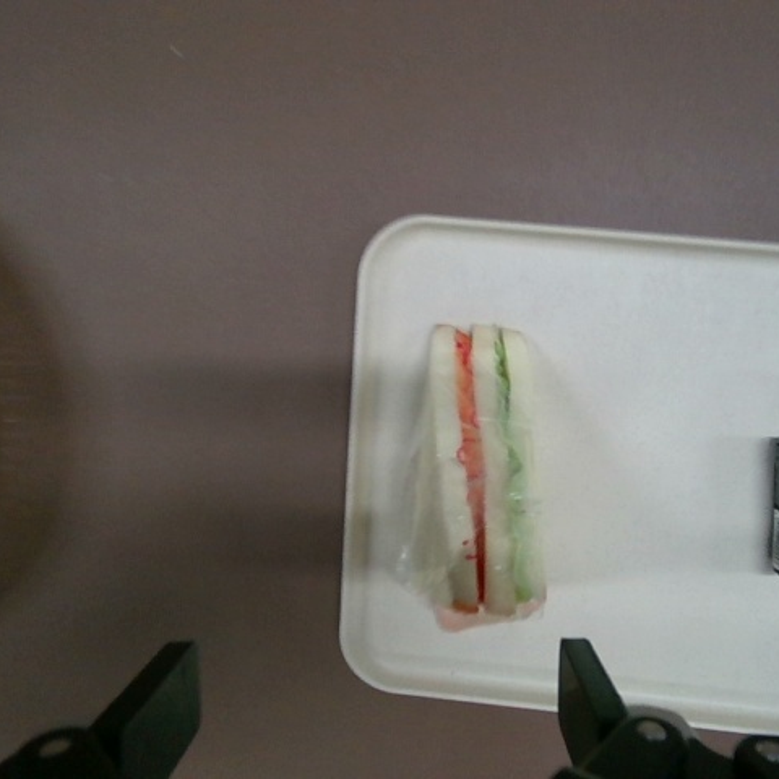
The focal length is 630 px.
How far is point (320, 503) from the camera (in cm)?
35.7
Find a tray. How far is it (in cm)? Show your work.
Position in the image: (684, 349)
Endpoints: (654, 704), (692, 239)
Apparent size = sqrt((692 - 654)^2 + (704 - 239)^2) = 467 px
True size ≈ 25.9 cm
Distance from the camera = focal length * true size / apparent size = 630 * 25.9 / 467 = 34.9 cm
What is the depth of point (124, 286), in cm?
34.7
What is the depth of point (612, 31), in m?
0.309
